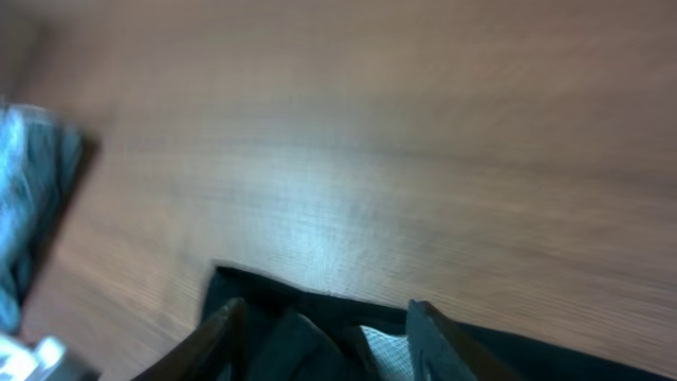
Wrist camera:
**Advance the TCP 50 mm along its approach direction: would it remain short of the black fabric at x=542, y=361?**
No.

**Should the TCP slide left or right to align with the black fabric at x=542, y=361? Answer in a sentence.**
Relative to the end effector, the black fabric at x=542, y=361 falls on the right.

**Tell me the up/down offset of the black fabric at x=542, y=361 relative to the end effector's line of sight in the wrist image. (in millimetres) Answer in a sentence.**
The gripper's vertical error to the black fabric at x=542, y=361, expressed in its own frame, is 59 mm down.

